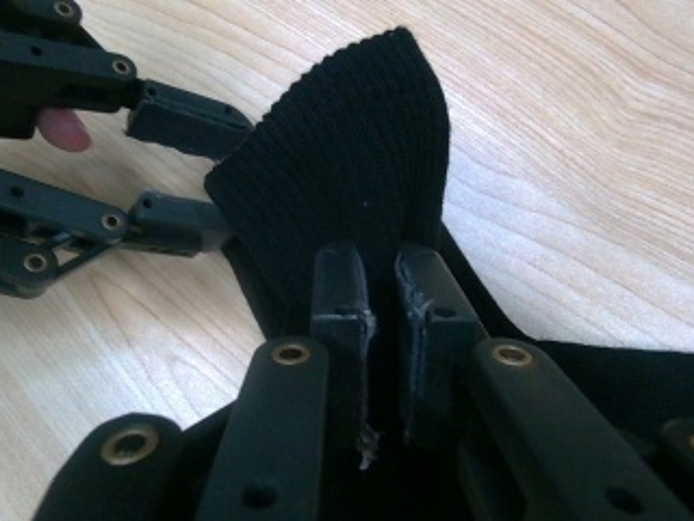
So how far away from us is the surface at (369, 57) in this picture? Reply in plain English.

It's roughly 4.4in from the lens.

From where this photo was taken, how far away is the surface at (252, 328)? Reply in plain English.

Roughly 6.5in.

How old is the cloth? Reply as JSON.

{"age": null, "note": "can't tell from the photo"}

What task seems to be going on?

Handling a cloth with two grippers, perhaps folding it.

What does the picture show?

Dark gripper jaws reach over a ribbed black cloth on a light wood-grain surface, with another gripper at the left and a fingertip visible beside it.

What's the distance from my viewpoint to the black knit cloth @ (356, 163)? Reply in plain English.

I'd estimate 4.3in.

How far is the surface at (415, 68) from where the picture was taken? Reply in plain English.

4.4in.

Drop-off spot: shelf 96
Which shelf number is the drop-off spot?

Shelf 96

